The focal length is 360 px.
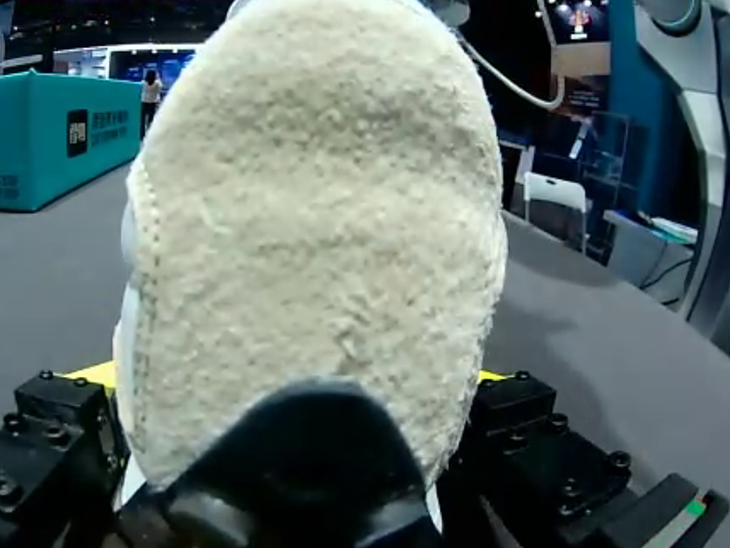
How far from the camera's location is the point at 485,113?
59mm

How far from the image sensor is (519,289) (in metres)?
0.267

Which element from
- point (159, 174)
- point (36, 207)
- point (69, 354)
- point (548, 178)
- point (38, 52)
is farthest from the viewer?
point (38, 52)

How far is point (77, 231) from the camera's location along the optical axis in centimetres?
22.3

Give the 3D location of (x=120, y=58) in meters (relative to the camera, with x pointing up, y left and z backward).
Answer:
(3.139, 3.512, -3.699)

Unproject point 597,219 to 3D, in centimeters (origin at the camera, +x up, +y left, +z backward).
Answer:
(28.4, -149.3, -192.3)

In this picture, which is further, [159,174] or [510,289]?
[510,289]

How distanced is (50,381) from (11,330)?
113 mm

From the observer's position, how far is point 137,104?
0.478 meters

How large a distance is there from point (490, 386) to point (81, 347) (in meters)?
0.161

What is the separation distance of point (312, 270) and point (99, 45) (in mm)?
6125

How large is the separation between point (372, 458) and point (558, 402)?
14.0 centimetres

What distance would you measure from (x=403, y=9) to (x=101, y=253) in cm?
24.6

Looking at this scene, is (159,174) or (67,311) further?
(67,311)

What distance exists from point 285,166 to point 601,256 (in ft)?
6.900

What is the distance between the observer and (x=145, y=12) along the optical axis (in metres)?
3.553

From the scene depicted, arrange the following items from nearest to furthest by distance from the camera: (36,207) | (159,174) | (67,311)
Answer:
(159,174), (67,311), (36,207)

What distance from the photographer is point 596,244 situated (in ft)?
6.069

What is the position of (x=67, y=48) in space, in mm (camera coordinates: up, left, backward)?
(3331, 4359, -3211)

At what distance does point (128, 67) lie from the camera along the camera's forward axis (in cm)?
382.5

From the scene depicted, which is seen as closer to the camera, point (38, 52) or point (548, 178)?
point (548, 178)

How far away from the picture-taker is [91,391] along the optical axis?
0.193 feet

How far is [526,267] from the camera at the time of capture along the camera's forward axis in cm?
31.4
